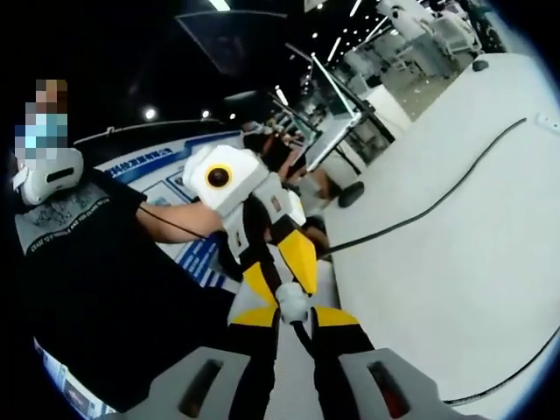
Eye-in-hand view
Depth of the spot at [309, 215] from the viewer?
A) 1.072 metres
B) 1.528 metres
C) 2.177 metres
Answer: A
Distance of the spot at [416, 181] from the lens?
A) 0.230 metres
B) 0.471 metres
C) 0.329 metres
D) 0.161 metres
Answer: C
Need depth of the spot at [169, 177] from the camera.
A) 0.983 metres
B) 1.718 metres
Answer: B
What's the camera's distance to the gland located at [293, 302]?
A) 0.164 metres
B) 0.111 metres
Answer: B
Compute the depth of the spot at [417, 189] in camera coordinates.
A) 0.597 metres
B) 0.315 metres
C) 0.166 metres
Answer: B
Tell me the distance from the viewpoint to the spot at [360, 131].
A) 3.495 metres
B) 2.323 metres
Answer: B
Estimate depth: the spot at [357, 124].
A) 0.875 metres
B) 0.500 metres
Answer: B
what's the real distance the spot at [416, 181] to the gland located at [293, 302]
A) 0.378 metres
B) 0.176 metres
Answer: A
